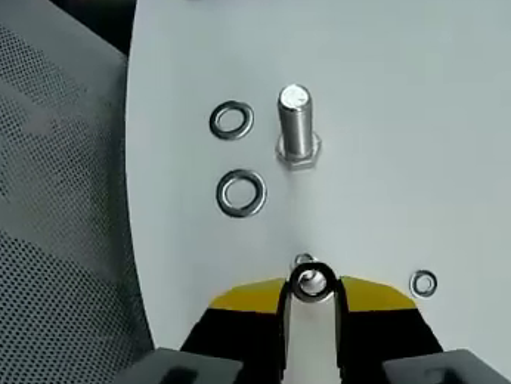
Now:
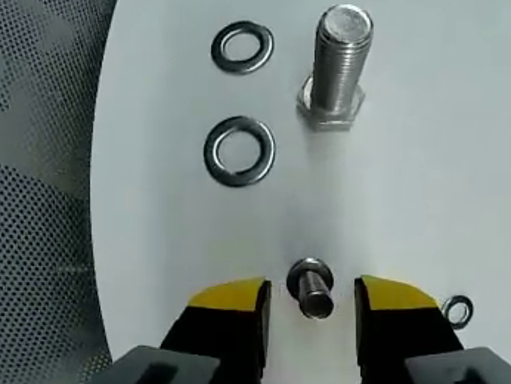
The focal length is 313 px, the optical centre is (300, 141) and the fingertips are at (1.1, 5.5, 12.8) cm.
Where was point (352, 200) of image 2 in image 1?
[325, 214]
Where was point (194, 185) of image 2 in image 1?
[212, 221]
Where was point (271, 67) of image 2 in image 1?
[254, 131]
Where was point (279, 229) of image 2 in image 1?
[277, 243]
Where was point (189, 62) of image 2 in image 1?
[194, 136]
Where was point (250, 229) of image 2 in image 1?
[257, 245]
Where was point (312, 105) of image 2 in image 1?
[286, 153]
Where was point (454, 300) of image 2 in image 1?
[419, 273]
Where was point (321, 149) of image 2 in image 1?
[297, 183]
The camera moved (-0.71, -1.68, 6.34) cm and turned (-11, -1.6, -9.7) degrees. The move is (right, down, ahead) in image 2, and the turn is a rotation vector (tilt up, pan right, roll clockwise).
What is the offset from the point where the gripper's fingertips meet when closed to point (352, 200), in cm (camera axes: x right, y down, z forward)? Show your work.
Match in image 1: (325, 214)
Lens distortion: small
With the camera's turn undone = (325, 214) rotated by (11, 1.6, 9.7) degrees = (326, 157)
Shift in y = 157 - 200 = -43 px
Pixels from centre = 157 - 141 = 16 px
Depth = (focal length × move down - pixels from centre × move ahead) / shift = (313 × (-1.68) - 16 × 6.34) / (-43) = (-525.84 - 101.44) / (-43) = -627.28 / (-43) = 14.6 cm
Right of the camera = (x - centre x) × depth / focal length = (352 - 300) × 14.6 / 313 = 2.4 cm
Down from the camera = (y - centre y) × depth / focal length = (200 - 141) × 14.6 / 313 = 2.8 cm
From the fingertips = (right, down, depth) - fingertips = (2.4, 2.8, 14.6) - (1.1, 5.5, 12.8) = (1.3, -2.7, 1.8) cm
Between the fingers? no
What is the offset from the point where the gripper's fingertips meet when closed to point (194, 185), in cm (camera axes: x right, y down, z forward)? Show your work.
Match in image 1: (212, 221)
Lens distortion: small
With the camera's turn undone = (212, 221) rotated by (11, 1.6, 9.7) degrees = (217, 145)
Shift in y = 145 - 185 = -40 px
Pixels from centre = 145 - 141 = 4 px
Depth = (focal length × move down - pixels from centre × move ahead) / shift = (313 × (-1.68) - 4 × 6.34) / (-40) = (-525.84 - 25.36) / (-40) = -551.2 / (-40) = 13.8 cm
Right of the camera ≈ -4.9 cm
Down from the camera ≈ 2.0 cm
From the fingertips = (right, down, depth) - fingertips = (-4.9, 2.0, 13.8) - (1.1, 5.5, 12.8) = (-6.0, -3.5, 1.0) cm
Between the fingers? no
